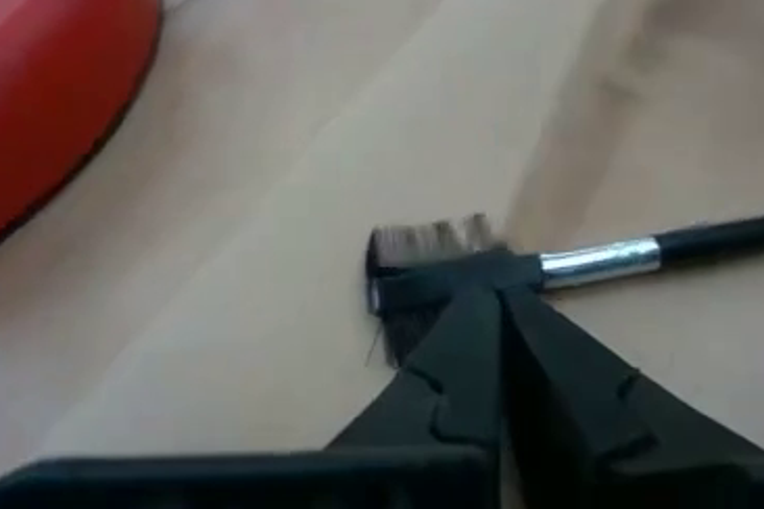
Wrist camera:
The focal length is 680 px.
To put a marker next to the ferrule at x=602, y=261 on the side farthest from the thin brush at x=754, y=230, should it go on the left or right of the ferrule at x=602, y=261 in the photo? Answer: left
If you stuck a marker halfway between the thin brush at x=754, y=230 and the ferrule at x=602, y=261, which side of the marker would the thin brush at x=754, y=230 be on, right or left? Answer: right
